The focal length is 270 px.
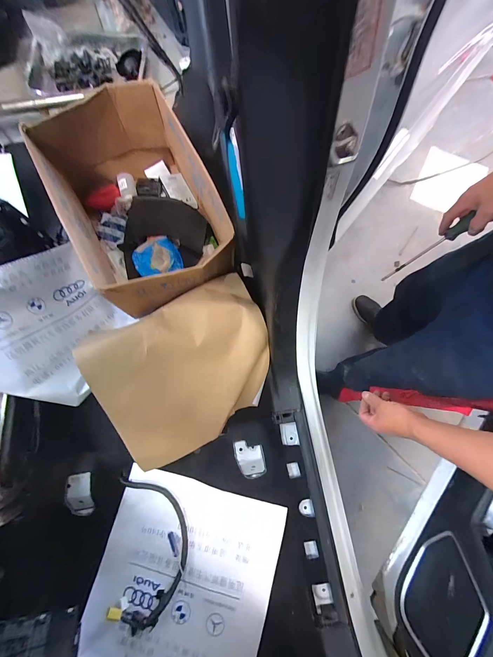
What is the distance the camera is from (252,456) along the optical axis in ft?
2.259

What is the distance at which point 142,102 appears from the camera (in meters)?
0.680

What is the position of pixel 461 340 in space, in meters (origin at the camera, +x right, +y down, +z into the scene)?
(0.378, 0.022, 0.478)

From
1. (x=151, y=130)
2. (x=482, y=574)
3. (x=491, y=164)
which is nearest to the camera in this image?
(x=482, y=574)

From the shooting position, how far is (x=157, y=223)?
2.841ft

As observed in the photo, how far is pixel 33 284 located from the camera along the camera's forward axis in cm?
72.2

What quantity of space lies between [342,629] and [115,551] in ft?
1.872

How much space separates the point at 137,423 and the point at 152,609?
46.4cm

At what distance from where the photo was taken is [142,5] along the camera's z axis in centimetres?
91.0

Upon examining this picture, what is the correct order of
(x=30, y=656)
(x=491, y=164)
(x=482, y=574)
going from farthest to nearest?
(x=491, y=164) → (x=30, y=656) → (x=482, y=574)

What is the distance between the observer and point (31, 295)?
28.70 inches

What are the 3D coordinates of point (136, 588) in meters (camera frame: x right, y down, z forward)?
(-0.274, 0.647, 0.675)

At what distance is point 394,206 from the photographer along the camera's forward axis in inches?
56.38

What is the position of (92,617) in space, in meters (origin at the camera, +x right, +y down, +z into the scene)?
(-0.370, 0.692, 0.651)

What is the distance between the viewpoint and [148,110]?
705mm

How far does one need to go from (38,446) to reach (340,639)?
0.840 meters

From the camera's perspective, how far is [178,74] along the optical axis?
94.8 cm

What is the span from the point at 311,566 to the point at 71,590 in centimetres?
59.9

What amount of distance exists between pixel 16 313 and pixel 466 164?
7.219 ft

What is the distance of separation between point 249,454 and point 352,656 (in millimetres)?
454

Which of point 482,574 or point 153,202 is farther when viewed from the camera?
point 153,202

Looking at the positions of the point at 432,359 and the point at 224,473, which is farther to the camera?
the point at 224,473

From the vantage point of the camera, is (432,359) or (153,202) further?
(153,202)
